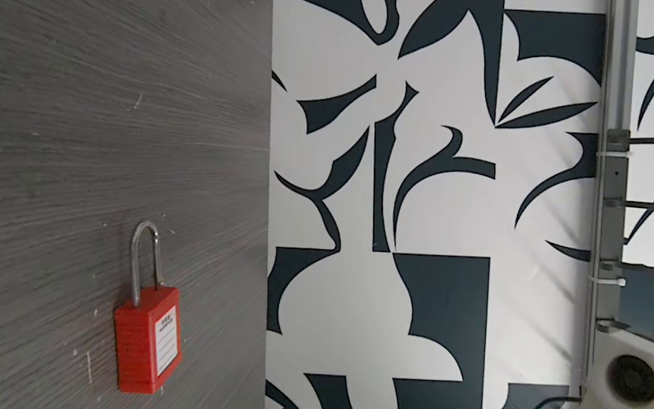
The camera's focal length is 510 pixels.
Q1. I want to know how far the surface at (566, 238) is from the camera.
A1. around 0.663 m

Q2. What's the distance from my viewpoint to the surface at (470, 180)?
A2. around 0.675 m

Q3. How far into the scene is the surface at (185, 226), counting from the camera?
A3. around 0.381 m

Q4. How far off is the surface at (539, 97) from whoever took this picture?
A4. around 0.658 m

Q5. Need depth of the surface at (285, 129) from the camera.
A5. around 0.700 m

